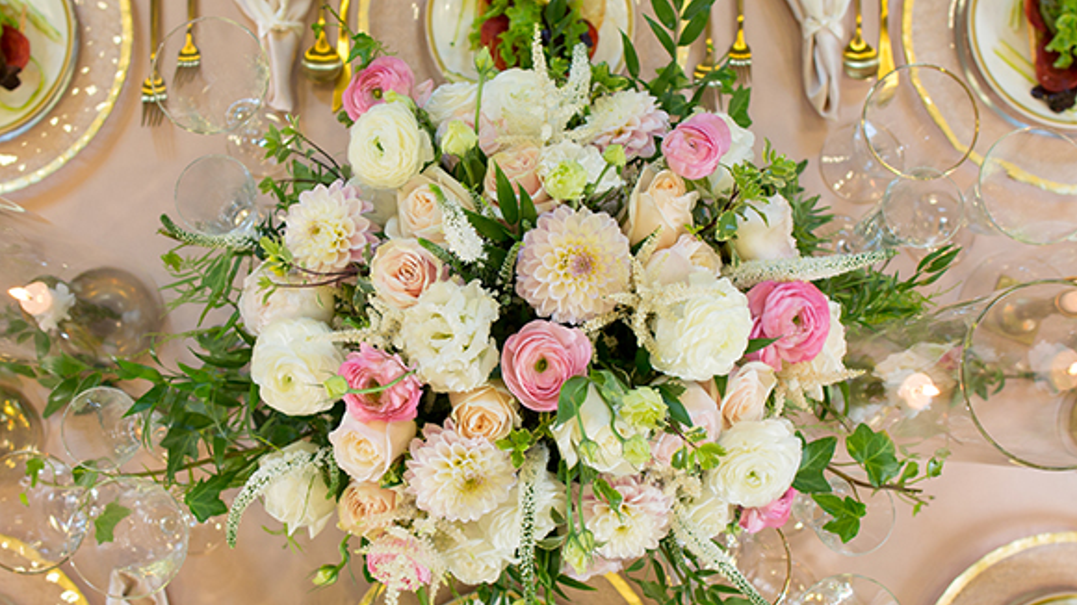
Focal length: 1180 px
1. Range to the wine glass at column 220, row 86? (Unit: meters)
Approximately 1.108 m.
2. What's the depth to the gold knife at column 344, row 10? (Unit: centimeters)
Approximately 117.6 cm.
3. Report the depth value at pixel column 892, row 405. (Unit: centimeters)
Approximately 93.3 cm.
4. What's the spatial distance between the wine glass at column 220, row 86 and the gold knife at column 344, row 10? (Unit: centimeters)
Approximately 15.7 cm.
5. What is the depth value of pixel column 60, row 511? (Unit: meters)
Approximately 1.050 m.
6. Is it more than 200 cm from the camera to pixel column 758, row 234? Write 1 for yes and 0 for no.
0
